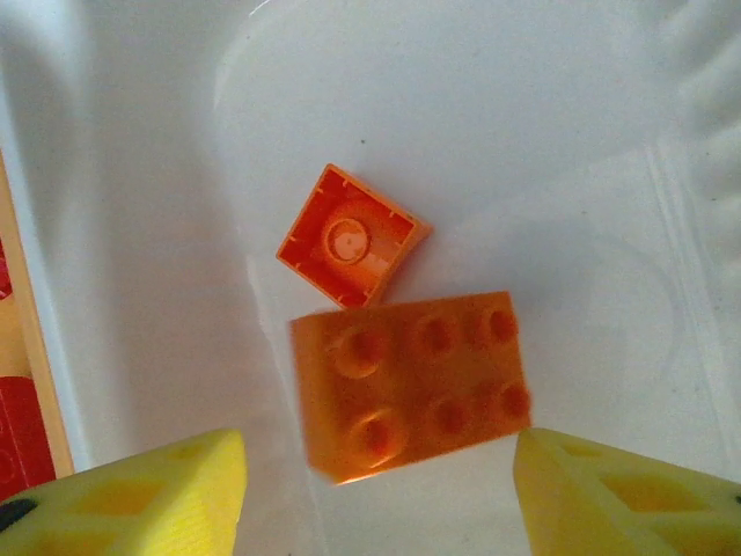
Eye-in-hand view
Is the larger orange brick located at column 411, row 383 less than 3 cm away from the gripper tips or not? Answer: yes
